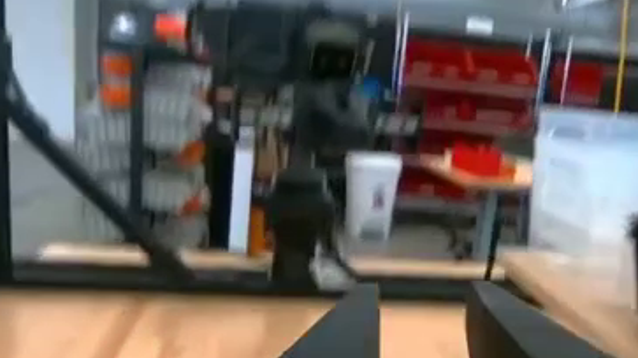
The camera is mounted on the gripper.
(1) whats closer to the camera the point at (188, 188) or the point at (65, 272)
Solution: the point at (65, 272)
(2) Depth order question: does the point at (134, 150) come after the point at (420, 346) going away from the camera?
Solution: yep
(3) how far away is the point at (167, 141) from the camera in this shot
[m]
Solution: ~2.68 metres
